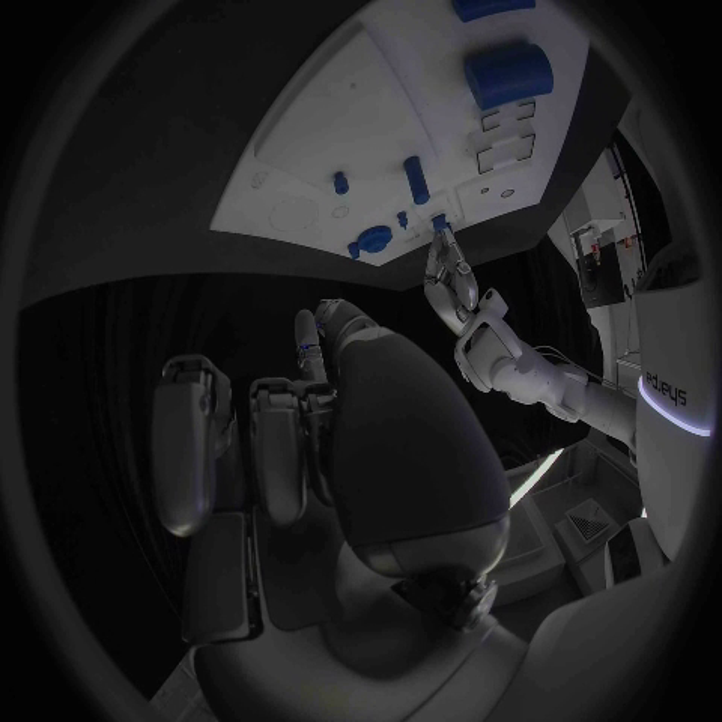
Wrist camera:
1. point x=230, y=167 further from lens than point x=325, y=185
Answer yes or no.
no
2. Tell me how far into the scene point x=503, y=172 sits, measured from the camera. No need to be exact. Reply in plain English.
Point x=503, y=172 has a depth from the camera of 176 mm.
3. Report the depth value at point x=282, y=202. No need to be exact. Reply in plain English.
Relative to the camera, point x=282, y=202 sits at a depth of 187 mm.
